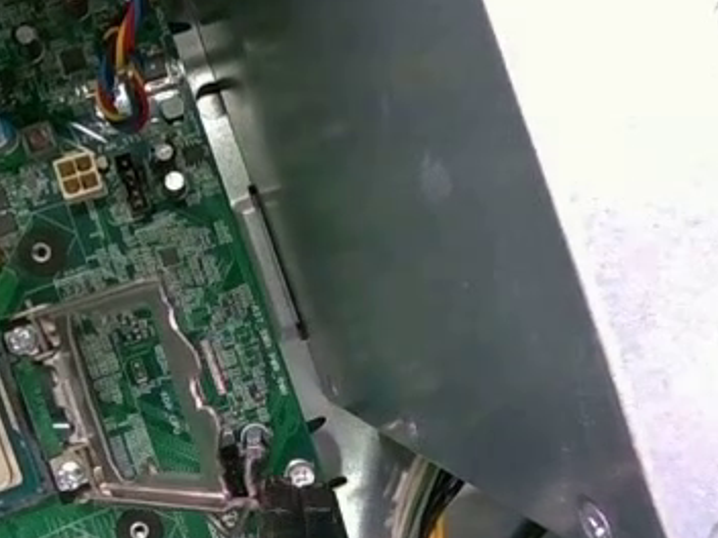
### please estimate depth for the grey power supply box at (592,125)
~0.078 m

### ok so pixel (645,261) and pixel (419,129), which one is further away from the camera in this shot
pixel (419,129)

### Is it the case that pixel (404,41) is closer to the camera than pixel (156,479)? Reply YES or NO.
YES

### What depth would a depth sensor at the camera report for pixel (470,219)?
~0.095 m

### Where along the depth axis is pixel (649,365), counting from the camera?
~0.079 m

### What distance separates pixel (704,29) from the camera?
~0.080 m

